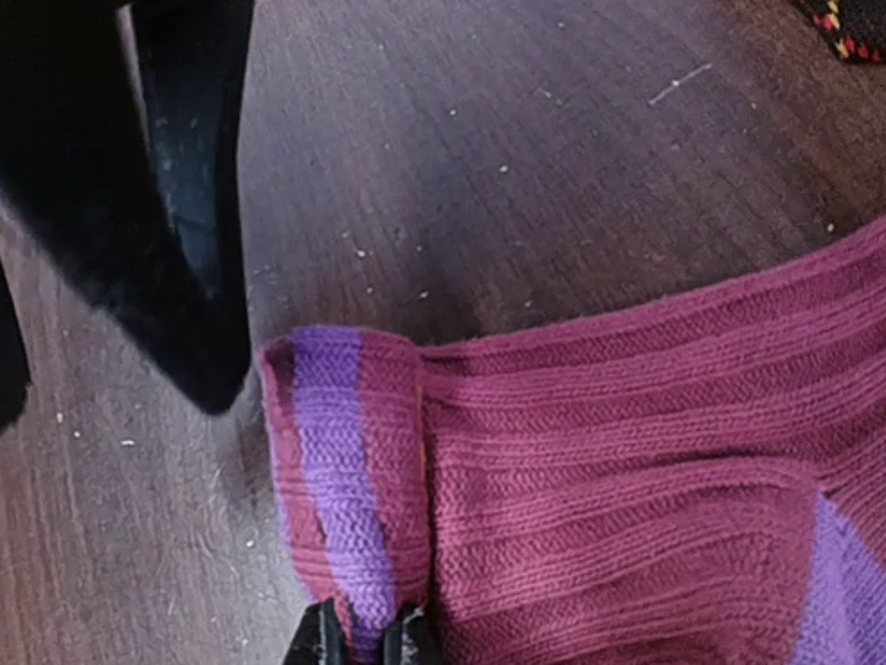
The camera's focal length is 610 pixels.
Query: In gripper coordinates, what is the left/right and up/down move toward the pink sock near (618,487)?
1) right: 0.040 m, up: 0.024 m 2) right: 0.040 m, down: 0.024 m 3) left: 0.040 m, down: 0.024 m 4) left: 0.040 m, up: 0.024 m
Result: 1
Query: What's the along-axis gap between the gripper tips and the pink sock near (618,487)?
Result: 0.007 m
